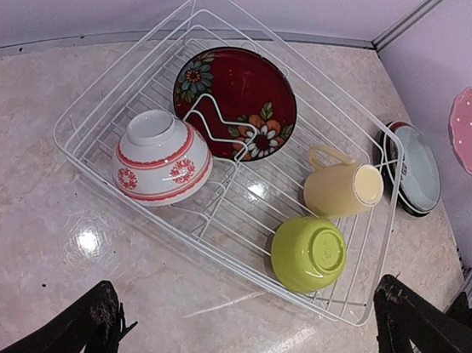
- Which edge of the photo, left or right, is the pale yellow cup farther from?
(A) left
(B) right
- (A) left
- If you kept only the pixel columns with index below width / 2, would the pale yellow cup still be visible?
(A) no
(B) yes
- (A) no
